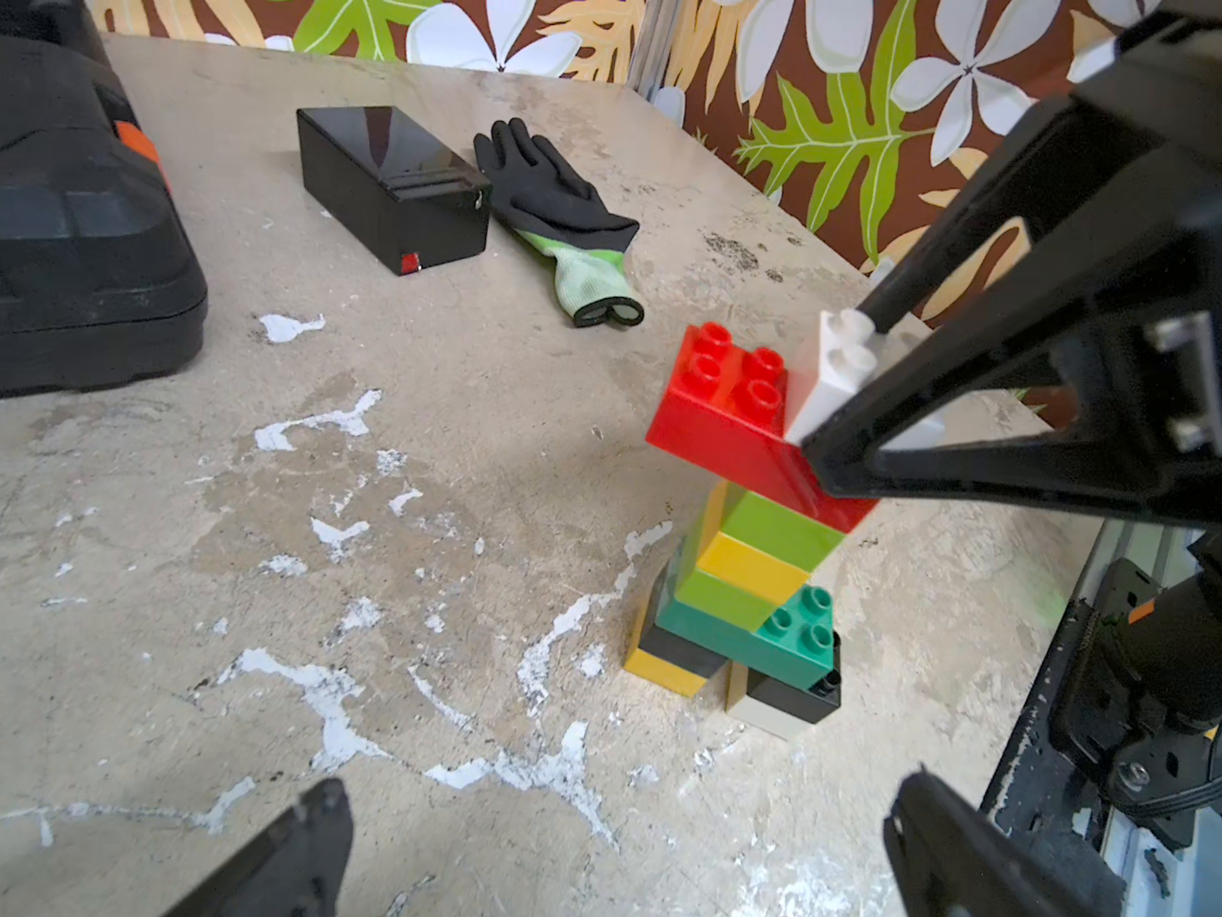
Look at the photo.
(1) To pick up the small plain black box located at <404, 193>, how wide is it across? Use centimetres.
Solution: 7.8 centimetres
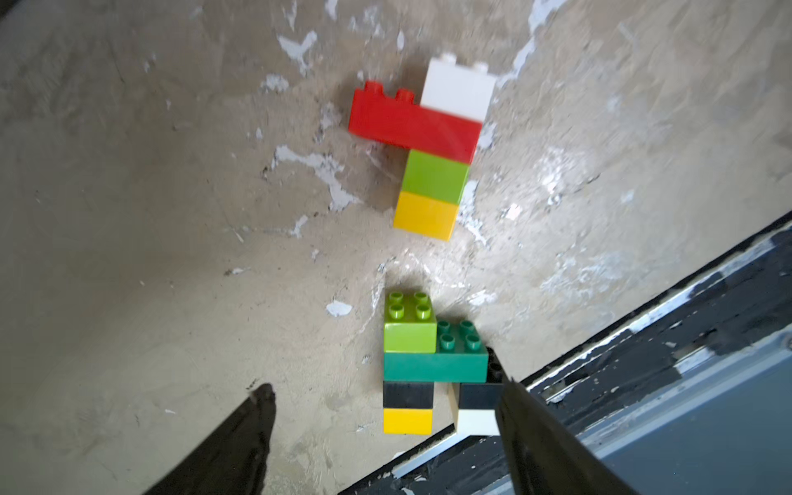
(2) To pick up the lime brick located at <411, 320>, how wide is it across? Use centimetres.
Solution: 3.1 centimetres
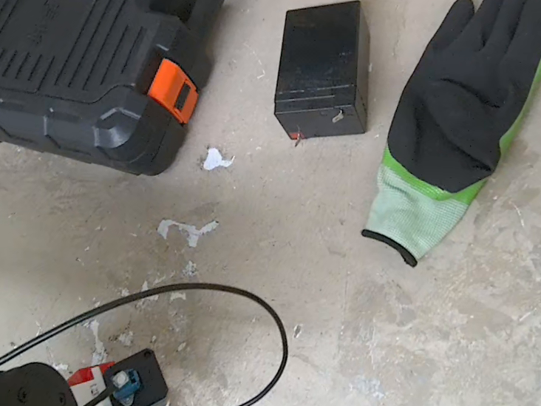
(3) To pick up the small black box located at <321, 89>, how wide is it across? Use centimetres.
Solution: 7.5 centimetres
